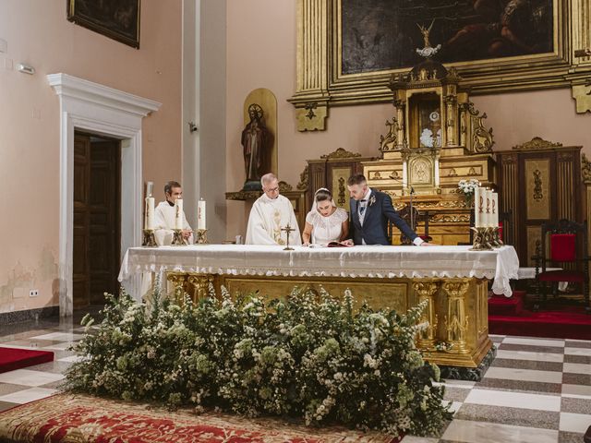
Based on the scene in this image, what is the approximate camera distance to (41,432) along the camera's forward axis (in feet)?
11.2

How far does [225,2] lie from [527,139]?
263 inches

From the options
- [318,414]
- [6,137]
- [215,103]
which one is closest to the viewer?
[318,414]

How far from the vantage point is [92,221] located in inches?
415

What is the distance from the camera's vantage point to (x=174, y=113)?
38.0ft

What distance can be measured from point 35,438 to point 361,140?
362 inches

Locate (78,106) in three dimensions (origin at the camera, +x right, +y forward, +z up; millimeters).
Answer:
(-3240, 9320, 1713)

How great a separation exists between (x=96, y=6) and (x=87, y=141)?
2.10m

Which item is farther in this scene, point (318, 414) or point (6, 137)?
point (6, 137)

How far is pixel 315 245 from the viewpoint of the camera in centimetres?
576

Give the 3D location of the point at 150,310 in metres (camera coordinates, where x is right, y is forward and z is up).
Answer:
(-1.01, 4.38, -0.62)

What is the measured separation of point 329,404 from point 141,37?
8.94 metres

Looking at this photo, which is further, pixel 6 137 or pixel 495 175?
pixel 495 175

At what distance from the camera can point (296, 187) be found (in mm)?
12031

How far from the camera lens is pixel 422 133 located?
10898mm

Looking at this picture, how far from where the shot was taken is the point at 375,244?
6.09 metres

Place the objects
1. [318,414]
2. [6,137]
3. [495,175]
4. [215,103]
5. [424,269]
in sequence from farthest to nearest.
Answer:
[215,103], [495,175], [6,137], [424,269], [318,414]

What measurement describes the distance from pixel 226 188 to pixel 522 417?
381 inches

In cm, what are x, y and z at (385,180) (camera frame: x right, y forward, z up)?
(152, 1055, 69)

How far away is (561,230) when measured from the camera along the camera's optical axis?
930 cm

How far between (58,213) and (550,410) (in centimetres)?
726

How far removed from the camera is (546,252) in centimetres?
1027

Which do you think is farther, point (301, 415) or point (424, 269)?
point (424, 269)
